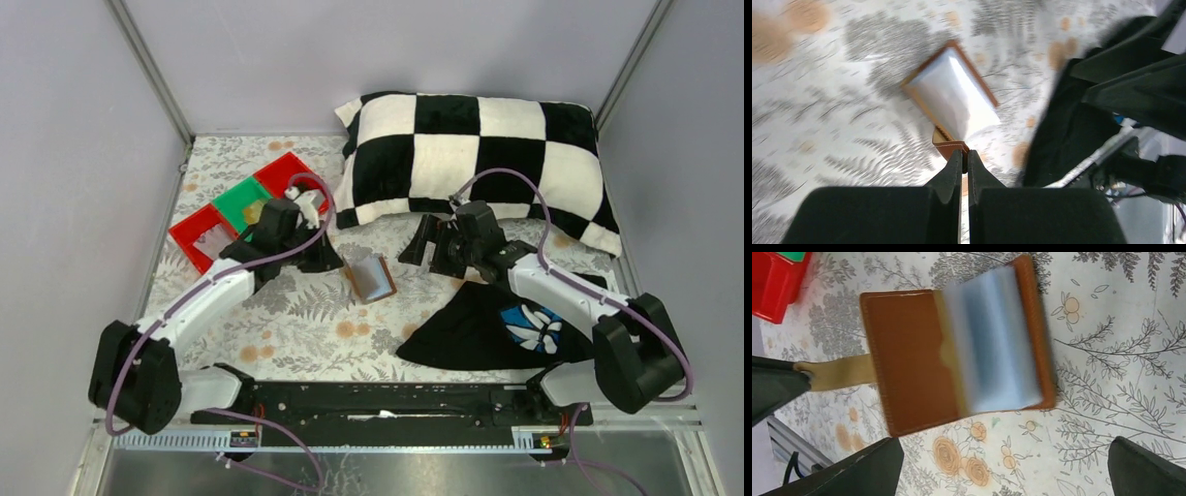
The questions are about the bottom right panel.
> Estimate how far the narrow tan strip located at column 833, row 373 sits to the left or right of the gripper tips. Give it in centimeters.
left by 11.1 centimeters
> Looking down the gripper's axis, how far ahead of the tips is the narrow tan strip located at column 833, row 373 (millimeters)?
approx. 84 millimeters
